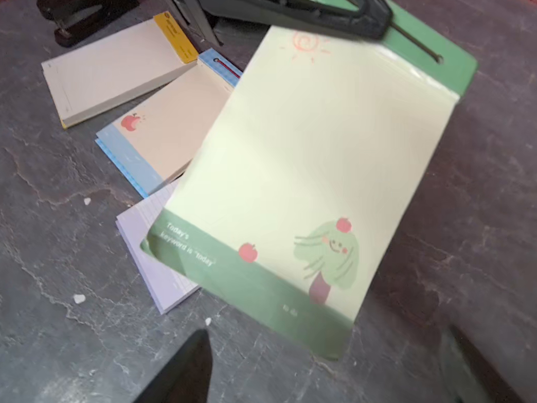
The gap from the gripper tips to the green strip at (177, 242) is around 7.3 centimeters.
